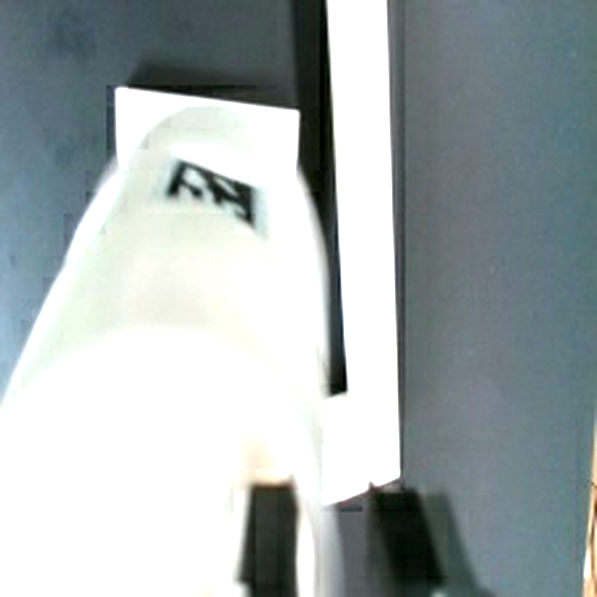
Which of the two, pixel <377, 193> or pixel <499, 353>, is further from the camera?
pixel <499, 353>
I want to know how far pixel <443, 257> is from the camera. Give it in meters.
0.24 m
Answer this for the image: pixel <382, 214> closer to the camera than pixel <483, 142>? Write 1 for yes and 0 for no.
1
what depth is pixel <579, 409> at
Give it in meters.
0.27 m
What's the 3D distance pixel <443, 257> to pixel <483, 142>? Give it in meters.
0.04 m
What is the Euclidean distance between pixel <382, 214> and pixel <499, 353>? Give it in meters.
0.11 m
